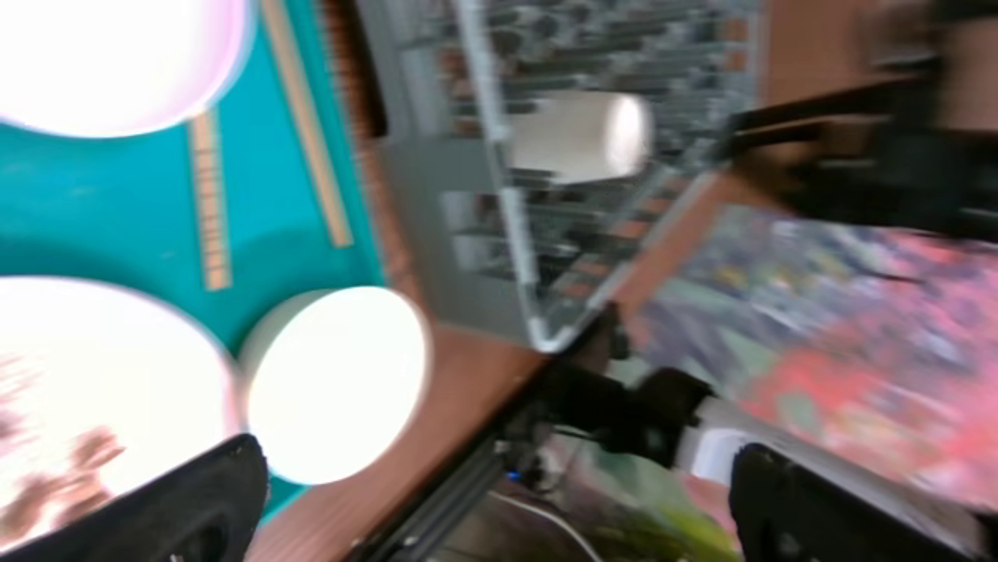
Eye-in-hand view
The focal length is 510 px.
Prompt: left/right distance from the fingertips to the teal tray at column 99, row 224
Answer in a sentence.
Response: To be in line with the teal tray, the fingertips should slide 0.182 meters to the left.

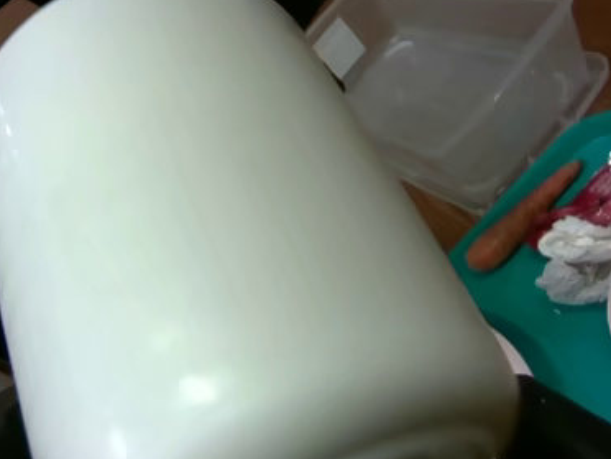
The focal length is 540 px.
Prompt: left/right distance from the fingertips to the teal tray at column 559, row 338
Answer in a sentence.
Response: To be in line with the teal tray, the fingertips should slide 0.202 meters to the right.

